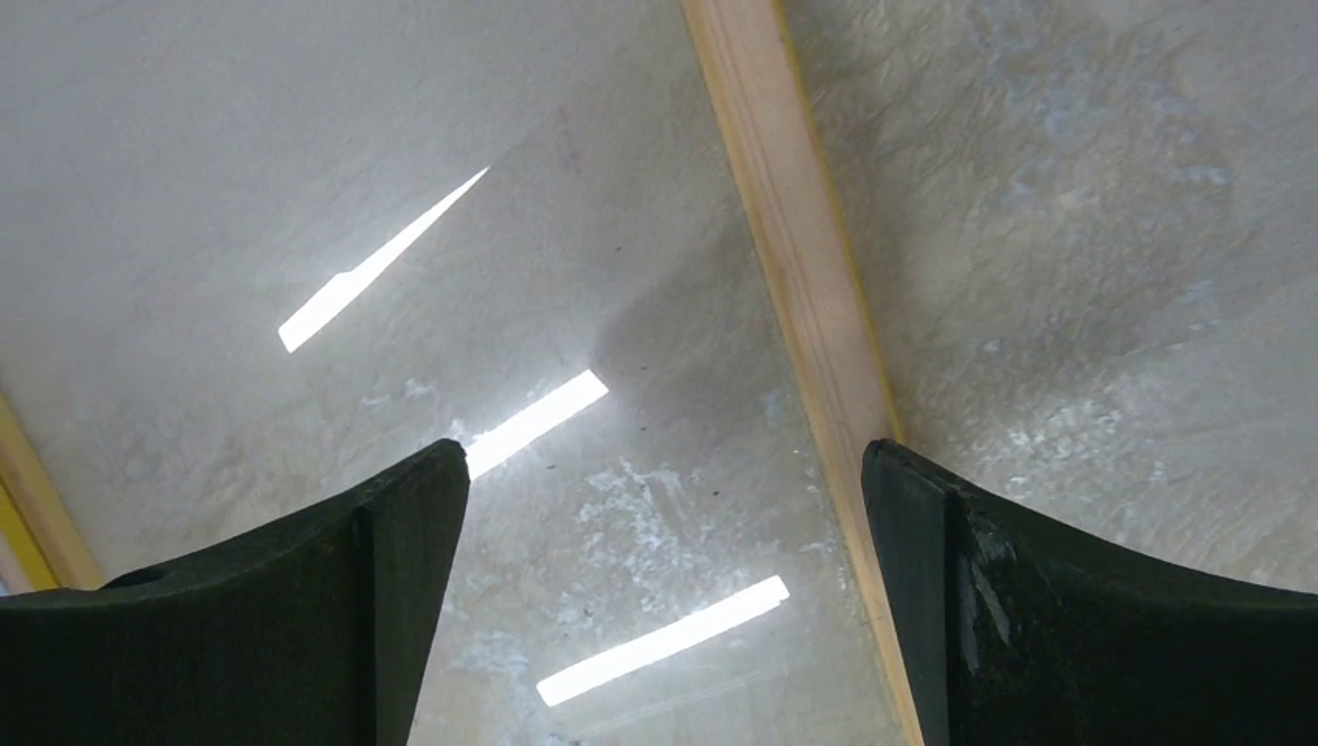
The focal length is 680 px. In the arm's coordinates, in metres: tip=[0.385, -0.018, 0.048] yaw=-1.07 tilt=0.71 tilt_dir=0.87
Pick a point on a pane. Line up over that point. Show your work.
Pane: pixel (467, 187)
Going straight down, the gripper lands at: (706, 408)
Error right in the image ≈ -0.067 m
Error up in the image ≈ 0.058 m
Image right, in the arm's axes = (cos(yaw), sin(yaw)) = (cos(-1.07), sin(-1.07)) = (0.480, -0.877)
Image up, in the arm's axes = (-sin(yaw), cos(yaw)) = (0.877, 0.480)
Move = error right × image right + error up × image up = -0.067 × (0.480, -0.877) + 0.058 × (0.877, 0.480) = (0.019, 0.087) m
Target = tip + move = (0.385, -0.018) + (0.019, 0.087) = (0.404, 0.069) m
Length of the move = √(0.019² + 0.087²) = 0.089 m
Lined up already (within 0.02 m)? 0.089 ≥ 0.02, so no
